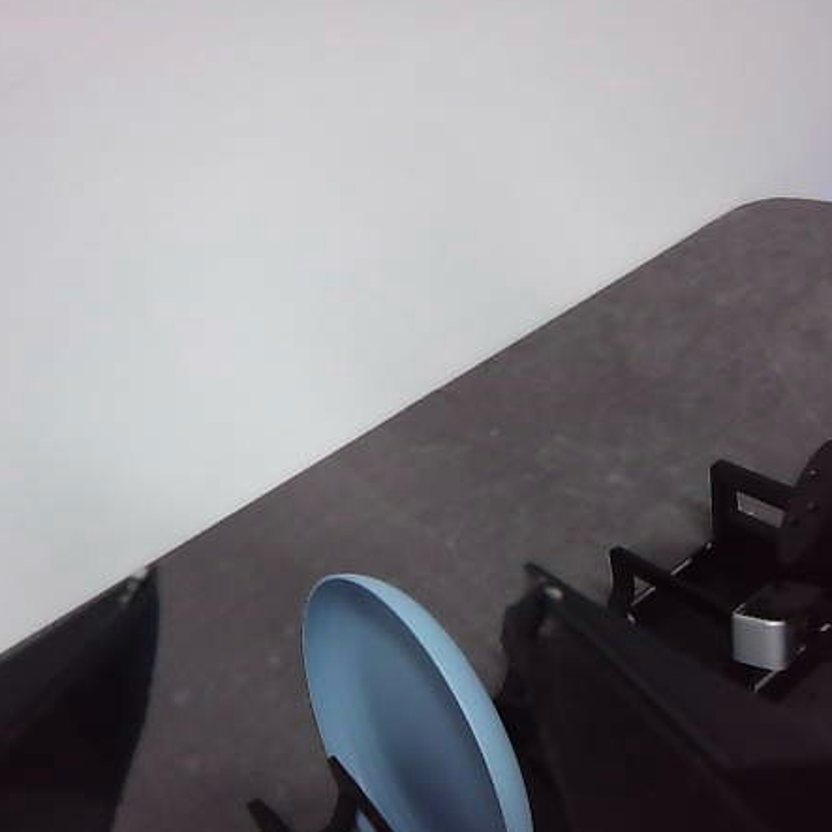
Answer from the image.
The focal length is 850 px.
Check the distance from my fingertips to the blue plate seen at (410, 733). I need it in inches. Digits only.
15.4
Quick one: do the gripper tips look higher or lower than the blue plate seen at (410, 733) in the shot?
higher
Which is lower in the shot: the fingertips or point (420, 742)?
point (420, 742)
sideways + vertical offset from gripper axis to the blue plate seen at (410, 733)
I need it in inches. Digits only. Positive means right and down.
[1.6, 10.5]
